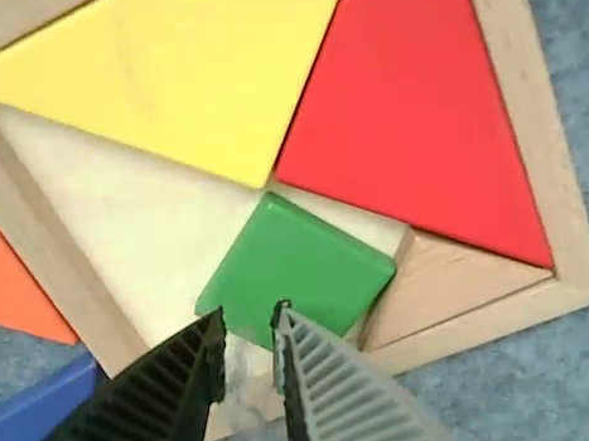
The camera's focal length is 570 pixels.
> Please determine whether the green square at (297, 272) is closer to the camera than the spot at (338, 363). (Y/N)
N
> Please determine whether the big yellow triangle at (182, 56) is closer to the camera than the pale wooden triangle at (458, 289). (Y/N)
Y
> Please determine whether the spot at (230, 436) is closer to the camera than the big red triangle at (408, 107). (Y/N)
N
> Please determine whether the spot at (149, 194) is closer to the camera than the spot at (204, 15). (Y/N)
N
